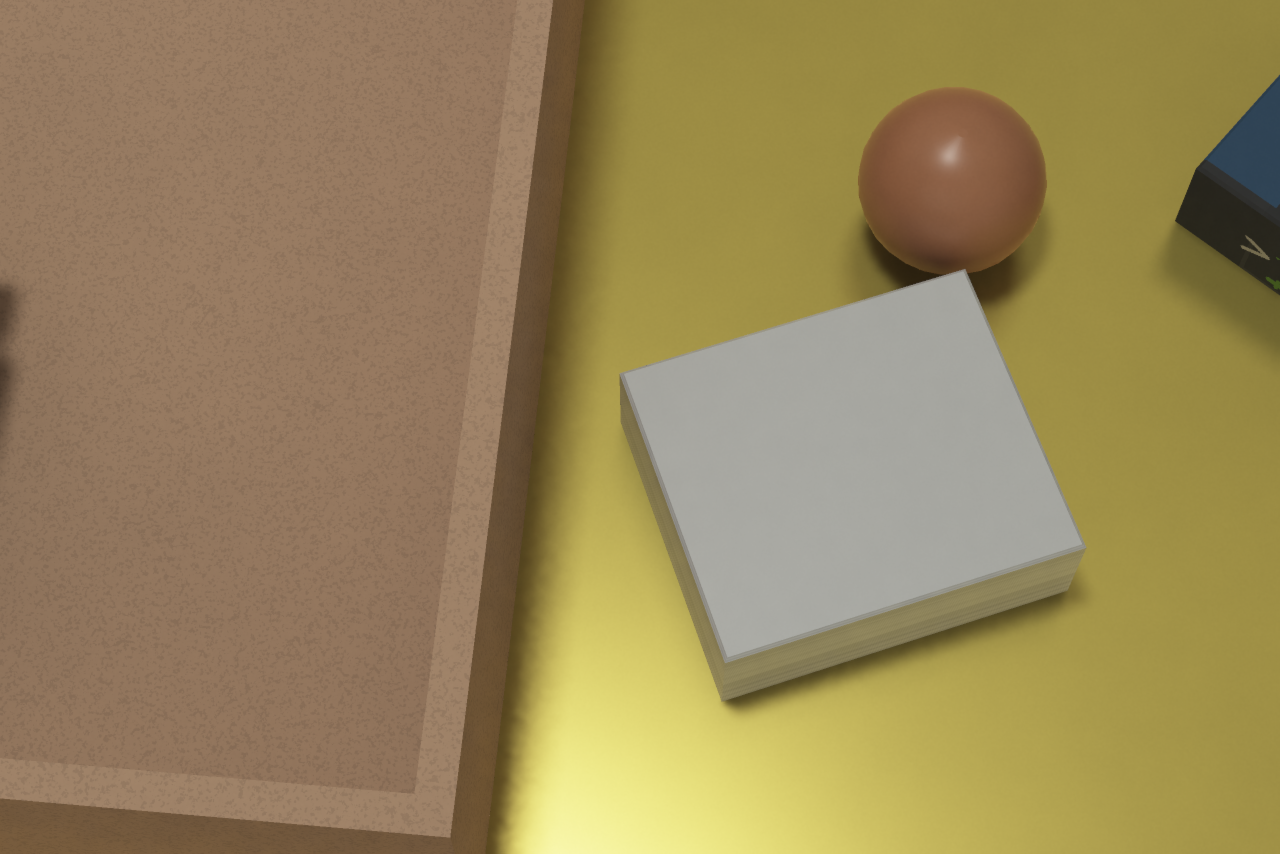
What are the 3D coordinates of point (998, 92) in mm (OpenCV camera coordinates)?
(87, -81, 602)

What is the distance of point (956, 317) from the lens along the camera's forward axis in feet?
1.791

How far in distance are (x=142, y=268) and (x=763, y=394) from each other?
0.152 meters

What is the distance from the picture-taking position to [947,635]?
0.545m

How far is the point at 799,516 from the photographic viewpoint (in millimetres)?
527

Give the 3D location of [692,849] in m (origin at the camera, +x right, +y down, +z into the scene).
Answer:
(0.011, 0.090, 0.526)

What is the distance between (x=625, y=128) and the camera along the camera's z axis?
59.8cm

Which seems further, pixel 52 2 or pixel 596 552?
pixel 52 2

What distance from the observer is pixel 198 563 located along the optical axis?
549 millimetres

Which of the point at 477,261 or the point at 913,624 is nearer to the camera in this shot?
the point at 913,624

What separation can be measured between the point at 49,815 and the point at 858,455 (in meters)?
0.184

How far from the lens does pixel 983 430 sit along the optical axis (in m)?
0.535

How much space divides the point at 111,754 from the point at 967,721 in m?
0.184

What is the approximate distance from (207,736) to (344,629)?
3.7cm

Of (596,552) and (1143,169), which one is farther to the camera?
(1143,169)

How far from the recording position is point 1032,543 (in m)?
0.524

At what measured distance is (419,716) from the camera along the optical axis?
53.5 cm
